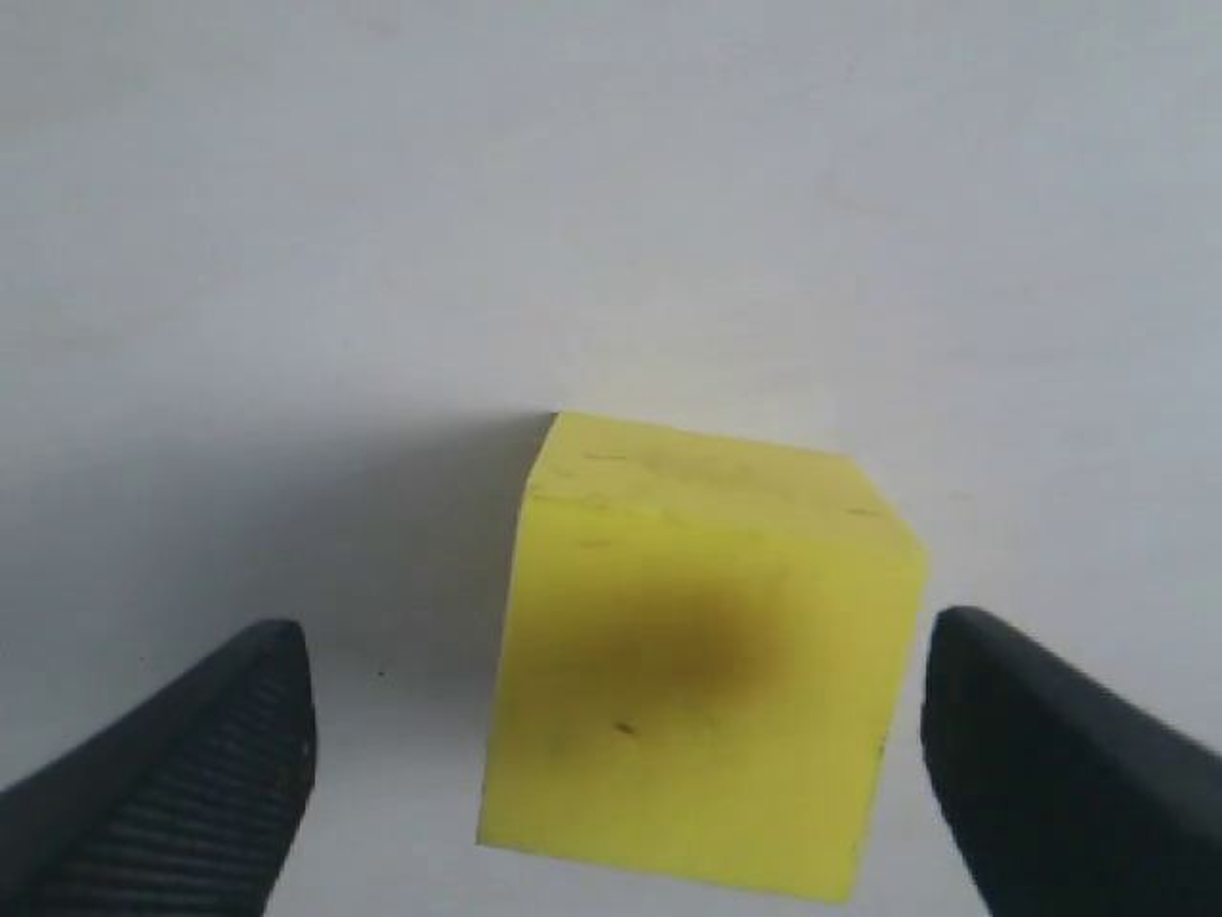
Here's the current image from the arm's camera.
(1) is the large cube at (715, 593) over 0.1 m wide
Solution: no
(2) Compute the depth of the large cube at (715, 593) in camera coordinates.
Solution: 14.0 cm
